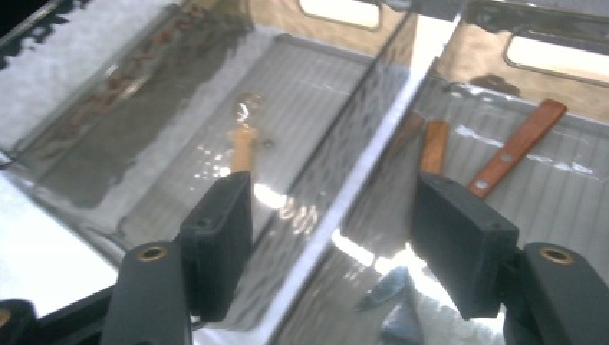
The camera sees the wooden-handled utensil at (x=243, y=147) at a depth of 25.9 cm.
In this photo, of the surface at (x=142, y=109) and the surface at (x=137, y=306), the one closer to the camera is the surface at (x=137, y=306).
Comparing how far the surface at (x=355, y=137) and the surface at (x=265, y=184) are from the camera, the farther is the surface at (x=265, y=184).
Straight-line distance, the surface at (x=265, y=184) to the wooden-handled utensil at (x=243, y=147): 3.6 cm.
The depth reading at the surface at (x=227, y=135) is 28.6 cm.
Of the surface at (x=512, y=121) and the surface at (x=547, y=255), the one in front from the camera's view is the surface at (x=547, y=255).
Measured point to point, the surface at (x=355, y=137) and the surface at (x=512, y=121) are 12.9 cm apart.
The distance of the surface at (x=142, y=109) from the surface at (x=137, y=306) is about 22.4 cm.
